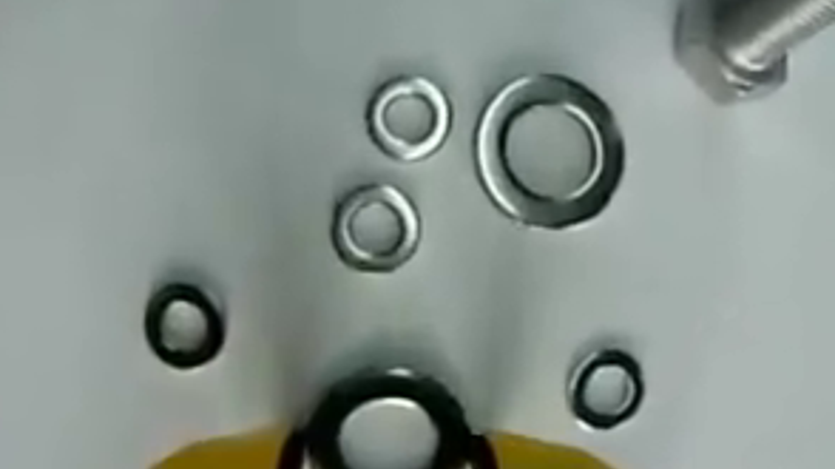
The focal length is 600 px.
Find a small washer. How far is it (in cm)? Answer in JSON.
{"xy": [404, 89], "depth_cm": 13.3}
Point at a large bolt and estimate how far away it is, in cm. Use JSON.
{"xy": [739, 32], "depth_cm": 11.4}
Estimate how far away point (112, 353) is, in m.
0.12
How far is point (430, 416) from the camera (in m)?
0.12
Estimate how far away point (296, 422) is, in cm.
12.0
